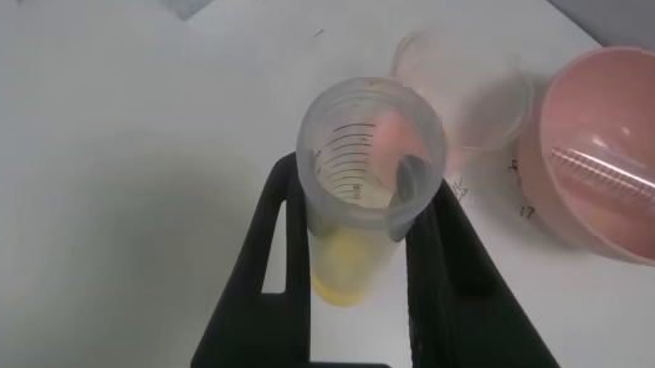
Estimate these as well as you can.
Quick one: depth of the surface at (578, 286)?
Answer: About 31.0 centimeters
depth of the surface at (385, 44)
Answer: About 34.7 centimeters
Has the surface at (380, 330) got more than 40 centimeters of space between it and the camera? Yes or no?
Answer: No
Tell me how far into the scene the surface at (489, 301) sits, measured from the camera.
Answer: About 7.8 centimeters
